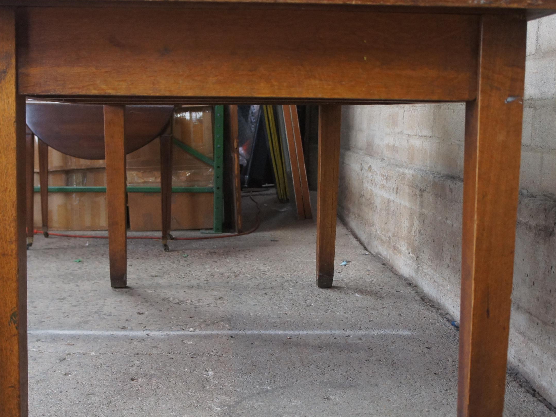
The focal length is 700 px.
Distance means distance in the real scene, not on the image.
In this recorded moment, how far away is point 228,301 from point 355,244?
1.18 metres

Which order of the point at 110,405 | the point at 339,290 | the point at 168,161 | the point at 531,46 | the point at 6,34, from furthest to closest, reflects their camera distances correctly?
the point at 168,161, the point at 339,290, the point at 531,46, the point at 110,405, the point at 6,34

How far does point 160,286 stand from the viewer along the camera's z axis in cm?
247

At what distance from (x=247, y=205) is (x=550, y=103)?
3.38 m

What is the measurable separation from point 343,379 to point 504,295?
2.05 ft

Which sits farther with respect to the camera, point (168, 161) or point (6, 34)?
point (168, 161)

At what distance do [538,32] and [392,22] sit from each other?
2.47 feet

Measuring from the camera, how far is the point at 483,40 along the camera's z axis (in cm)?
103

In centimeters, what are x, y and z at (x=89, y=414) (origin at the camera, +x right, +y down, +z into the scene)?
(-38, 41, 137)

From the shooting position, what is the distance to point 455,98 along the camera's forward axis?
106 centimetres

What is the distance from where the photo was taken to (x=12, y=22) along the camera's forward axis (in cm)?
97

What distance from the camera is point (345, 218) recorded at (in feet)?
12.7

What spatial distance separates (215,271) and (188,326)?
0.74 m

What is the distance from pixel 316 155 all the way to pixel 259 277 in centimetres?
275

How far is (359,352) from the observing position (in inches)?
70.6

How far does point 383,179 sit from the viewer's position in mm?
2994

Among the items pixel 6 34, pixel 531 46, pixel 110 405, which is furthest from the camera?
pixel 531 46

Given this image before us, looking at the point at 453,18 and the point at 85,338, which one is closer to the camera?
the point at 453,18

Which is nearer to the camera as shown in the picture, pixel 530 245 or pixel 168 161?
pixel 530 245

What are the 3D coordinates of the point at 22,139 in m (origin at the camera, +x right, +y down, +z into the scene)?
(-0.39, -0.11, 1.06)

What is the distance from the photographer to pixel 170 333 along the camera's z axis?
192cm

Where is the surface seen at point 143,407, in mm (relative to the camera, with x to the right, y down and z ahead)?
(-277, 409, 1417)

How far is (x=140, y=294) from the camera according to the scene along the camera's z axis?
2343 millimetres
